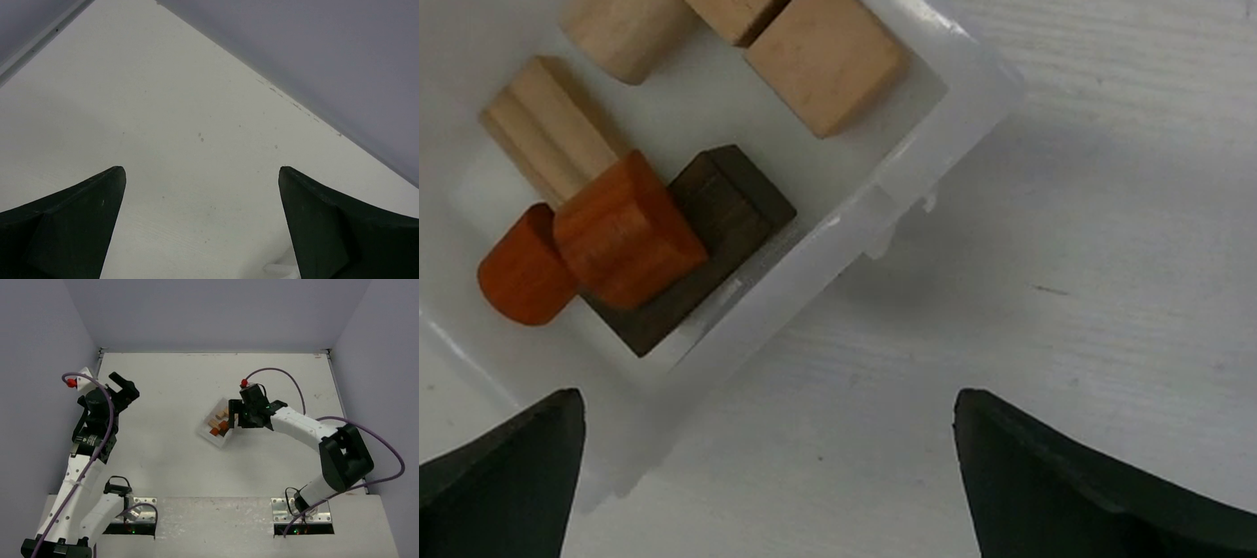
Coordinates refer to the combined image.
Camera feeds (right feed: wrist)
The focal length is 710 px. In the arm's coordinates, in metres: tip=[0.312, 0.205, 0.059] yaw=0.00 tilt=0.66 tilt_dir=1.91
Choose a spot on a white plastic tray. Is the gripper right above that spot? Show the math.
White plastic tray: at (964, 90)
Going straight down, the gripper lands at: (836, 303)
Gap right in the image ≈ 0.034 m
Gap up in the image ≈ 0.063 m
Image right, in the arm's axes = (cos(yaw), sin(yaw)) = (cos(0.00), sin(0.00)) = (1.000, 0.000)
Image up, in the arm's axes = (-sin(yaw), cos(yaw)) = (0.000, 1.000)
Move = gap right × image right + gap up × image up = 0.034 × (1.000, 0.000) + 0.063 × (0.000, 1.000) = (0.034, 0.063) m
Target = tip + move = (0.312, 0.205) + (0.034, 0.063) = (0.346, 0.268) m
Distance to move = √(0.034² + 0.063²) = 0.072 m
Lined up (within 0.02 m)? 0.072 ≥ 0.02, so no
